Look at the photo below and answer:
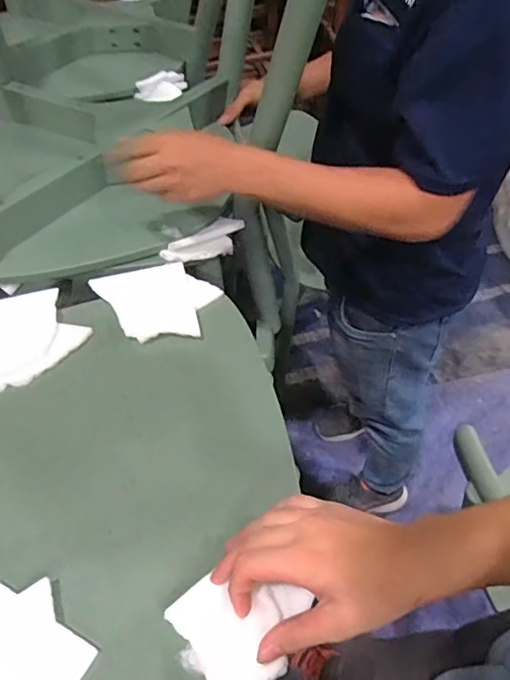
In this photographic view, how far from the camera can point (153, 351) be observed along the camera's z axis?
2.083ft

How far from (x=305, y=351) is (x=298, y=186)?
4.147ft

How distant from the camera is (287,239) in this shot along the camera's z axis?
1.31 meters

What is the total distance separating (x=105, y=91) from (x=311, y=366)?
1063 millimetres

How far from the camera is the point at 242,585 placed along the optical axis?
40.6 cm

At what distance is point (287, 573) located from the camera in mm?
391

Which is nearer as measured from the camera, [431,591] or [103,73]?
[431,591]

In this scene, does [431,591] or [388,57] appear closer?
[431,591]

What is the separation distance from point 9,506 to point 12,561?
5.6 cm

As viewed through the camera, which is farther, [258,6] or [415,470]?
[258,6]

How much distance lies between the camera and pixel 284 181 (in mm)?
609

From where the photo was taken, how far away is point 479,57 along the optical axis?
0.59 metres

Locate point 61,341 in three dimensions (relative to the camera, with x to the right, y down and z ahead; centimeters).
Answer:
(-22.6, 0.1, 63.8)

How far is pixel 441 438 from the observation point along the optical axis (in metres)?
1.63

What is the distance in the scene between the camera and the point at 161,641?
43.3 centimetres

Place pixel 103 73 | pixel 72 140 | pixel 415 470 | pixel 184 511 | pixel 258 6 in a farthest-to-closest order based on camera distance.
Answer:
pixel 258 6
pixel 415 470
pixel 103 73
pixel 72 140
pixel 184 511

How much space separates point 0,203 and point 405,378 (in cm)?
71.3

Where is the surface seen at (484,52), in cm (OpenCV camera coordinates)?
(24.7, -31.0, 59.0)

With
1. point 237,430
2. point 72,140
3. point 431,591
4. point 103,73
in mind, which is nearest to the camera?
point 431,591

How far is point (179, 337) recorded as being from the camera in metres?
0.64

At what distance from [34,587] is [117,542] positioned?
76 millimetres

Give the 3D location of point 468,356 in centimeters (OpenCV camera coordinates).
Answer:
(71.1, 5.3, 182.8)

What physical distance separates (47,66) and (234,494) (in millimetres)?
943
